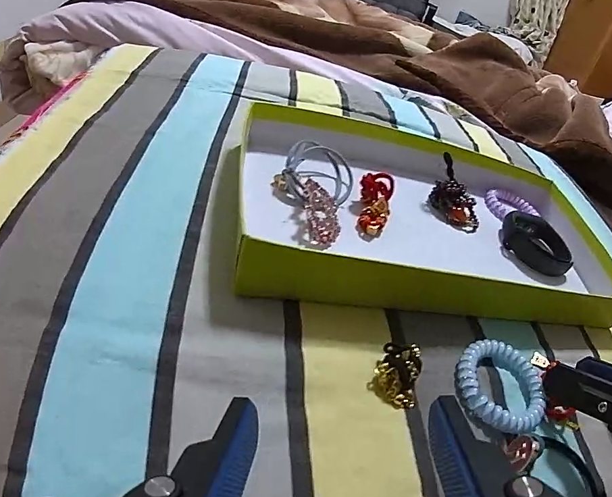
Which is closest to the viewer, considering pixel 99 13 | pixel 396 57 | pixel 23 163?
pixel 23 163

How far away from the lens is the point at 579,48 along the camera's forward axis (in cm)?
172.8

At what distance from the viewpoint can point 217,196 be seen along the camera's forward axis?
0.781 feet

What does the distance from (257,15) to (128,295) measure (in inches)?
27.52

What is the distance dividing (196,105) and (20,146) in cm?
14.8

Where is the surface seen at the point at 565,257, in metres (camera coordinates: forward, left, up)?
(0.286, -0.206, -0.002)

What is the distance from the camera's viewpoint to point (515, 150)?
1.559 feet

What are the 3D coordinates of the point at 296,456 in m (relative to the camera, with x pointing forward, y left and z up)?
(0.137, 0.005, -0.075)

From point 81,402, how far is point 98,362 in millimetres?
18

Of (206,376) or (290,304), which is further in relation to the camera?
(290,304)

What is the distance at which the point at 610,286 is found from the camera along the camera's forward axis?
10.17 inches

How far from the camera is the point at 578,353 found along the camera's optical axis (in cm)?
21.9

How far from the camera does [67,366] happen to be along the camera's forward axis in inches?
5.41

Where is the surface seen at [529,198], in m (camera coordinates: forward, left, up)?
(0.343, -0.204, 0.051)

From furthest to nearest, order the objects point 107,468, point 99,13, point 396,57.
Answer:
point 396,57 > point 99,13 > point 107,468

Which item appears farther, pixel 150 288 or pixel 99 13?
pixel 99 13

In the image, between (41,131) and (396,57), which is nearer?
(41,131)

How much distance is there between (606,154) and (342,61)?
495 millimetres

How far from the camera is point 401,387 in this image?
16.8 centimetres

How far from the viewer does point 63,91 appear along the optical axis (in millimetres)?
302

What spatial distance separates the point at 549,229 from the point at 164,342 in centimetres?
29.6

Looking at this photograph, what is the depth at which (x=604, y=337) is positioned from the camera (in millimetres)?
242

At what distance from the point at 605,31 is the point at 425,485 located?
232.0 cm
